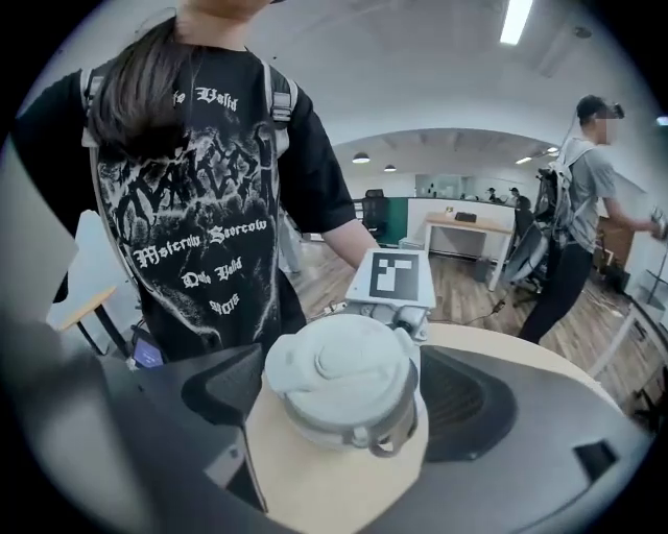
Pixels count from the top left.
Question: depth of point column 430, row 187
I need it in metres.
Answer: ~3.01 m.

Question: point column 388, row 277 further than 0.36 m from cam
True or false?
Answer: False.

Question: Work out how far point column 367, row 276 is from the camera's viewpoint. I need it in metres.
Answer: ~0.18 m.

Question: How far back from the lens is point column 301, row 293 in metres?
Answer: ~1.94 m.

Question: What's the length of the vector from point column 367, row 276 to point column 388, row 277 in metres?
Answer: ~0.02 m.

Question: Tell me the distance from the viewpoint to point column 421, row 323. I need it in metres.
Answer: ~0.15 m.

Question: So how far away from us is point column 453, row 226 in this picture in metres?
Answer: ~1.53 m.

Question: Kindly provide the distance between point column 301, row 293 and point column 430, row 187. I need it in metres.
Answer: ~3.50 m.

